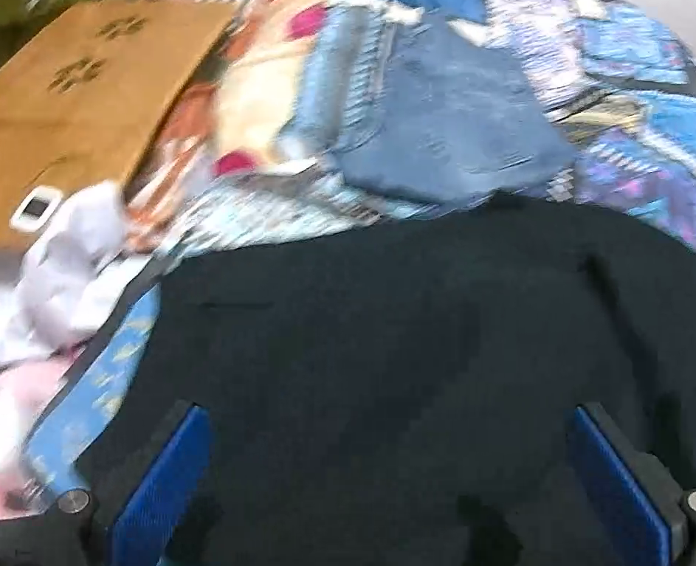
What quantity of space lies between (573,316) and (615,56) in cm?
62.1

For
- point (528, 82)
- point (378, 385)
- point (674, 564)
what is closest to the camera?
point (674, 564)

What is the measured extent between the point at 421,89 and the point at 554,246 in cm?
29.5

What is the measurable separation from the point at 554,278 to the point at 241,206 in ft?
0.76

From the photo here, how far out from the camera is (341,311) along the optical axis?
242 mm

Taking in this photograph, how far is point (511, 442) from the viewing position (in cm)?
17.5

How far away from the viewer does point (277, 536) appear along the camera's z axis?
165 mm

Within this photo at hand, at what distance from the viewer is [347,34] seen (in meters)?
0.50

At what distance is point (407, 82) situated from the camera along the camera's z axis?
472mm

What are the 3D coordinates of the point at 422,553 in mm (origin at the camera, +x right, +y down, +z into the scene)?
(26, 103, 149)

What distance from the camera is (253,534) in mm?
167

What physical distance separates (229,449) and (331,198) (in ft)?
0.72

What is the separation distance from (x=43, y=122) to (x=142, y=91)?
0.407 ft

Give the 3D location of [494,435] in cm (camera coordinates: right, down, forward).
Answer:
(6.1, 6.5, 17.8)

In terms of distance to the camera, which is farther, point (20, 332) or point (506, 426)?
point (20, 332)

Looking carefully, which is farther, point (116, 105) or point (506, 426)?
point (116, 105)

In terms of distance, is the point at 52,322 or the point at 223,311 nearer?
the point at 223,311

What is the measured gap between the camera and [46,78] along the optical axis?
45.5 centimetres

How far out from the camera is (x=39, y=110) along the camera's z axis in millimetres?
420

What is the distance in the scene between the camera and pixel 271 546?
163 millimetres

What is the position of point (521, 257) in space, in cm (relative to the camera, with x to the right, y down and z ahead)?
(10.1, -1.5, 25.2)

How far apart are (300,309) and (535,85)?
483 mm

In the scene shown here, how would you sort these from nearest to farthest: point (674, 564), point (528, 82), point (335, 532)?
point (674, 564) < point (335, 532) < point (528, 82)
